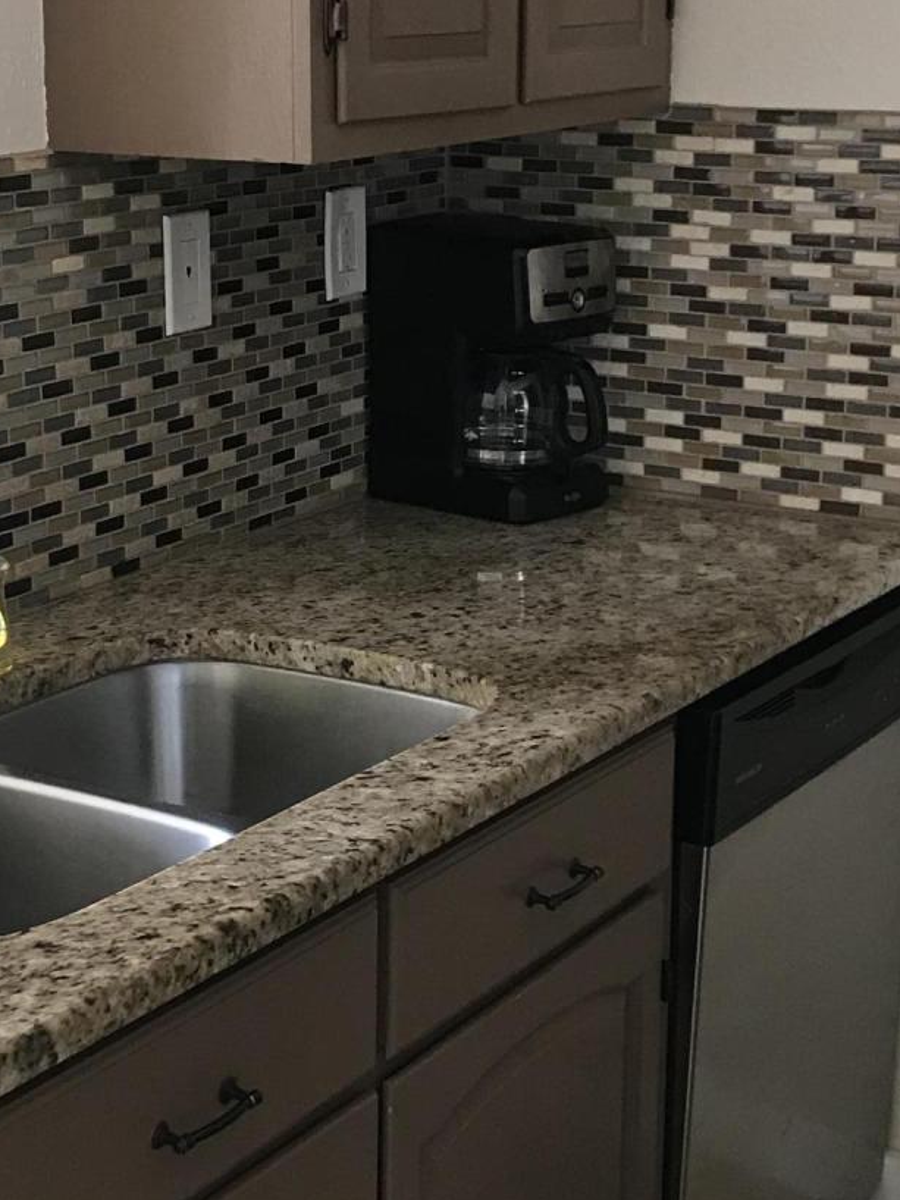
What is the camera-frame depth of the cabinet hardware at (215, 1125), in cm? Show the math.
Edges: (154, 1152), (252, 1087)
Actual span parallel to the image plane ≈ 7.9 cm
Span in pixels = √((252 − 154)² + (1152 − 1087)²) = 118 px
Focal length ≈ 2370 px
Depth = focal length × actual span / span in pixels = 2370 × 7.9 / 118 = 158.7 cm
